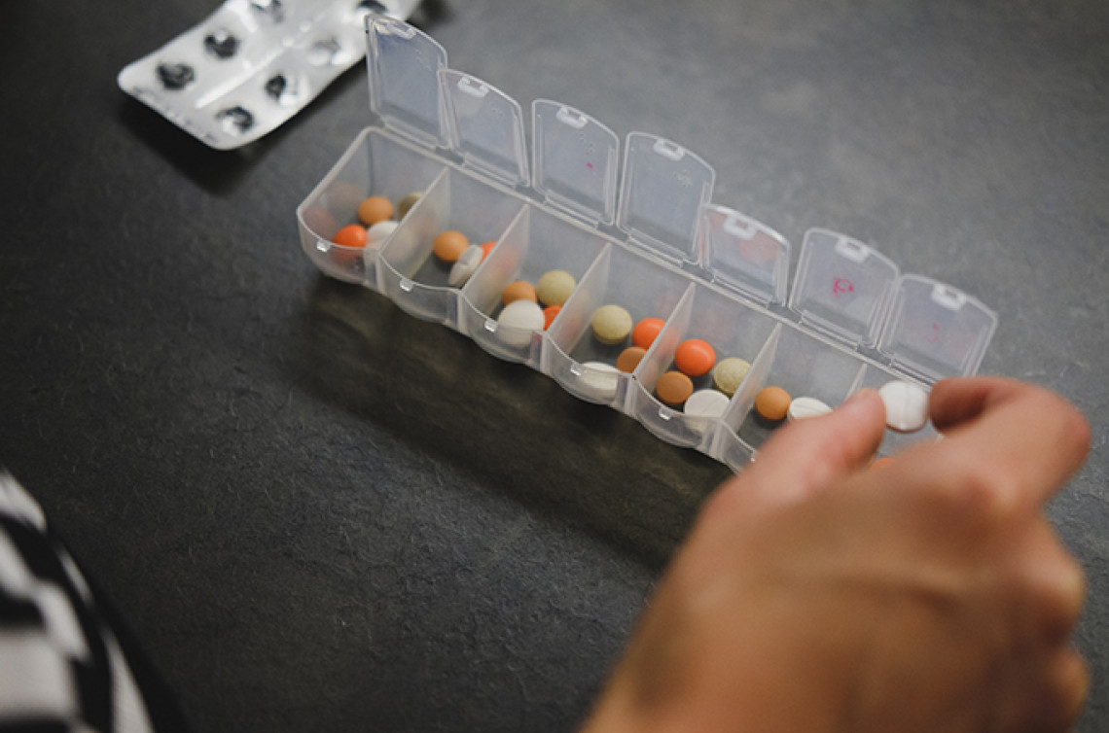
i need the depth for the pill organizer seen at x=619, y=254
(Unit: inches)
13.7in
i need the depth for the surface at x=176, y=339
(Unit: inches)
13.8in
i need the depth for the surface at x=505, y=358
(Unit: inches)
13.6in
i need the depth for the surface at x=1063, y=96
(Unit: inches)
15.5in
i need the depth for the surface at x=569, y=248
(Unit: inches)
14.0in
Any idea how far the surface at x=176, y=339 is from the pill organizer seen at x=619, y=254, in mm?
98mm
